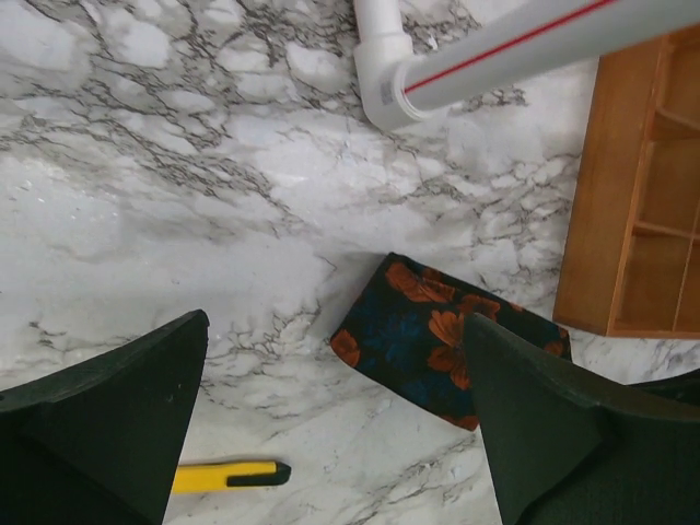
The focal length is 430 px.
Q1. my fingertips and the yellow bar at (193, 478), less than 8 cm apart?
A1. no

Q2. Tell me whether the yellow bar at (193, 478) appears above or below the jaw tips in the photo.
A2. below

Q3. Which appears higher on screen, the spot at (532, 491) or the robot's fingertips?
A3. the robot's fingertips

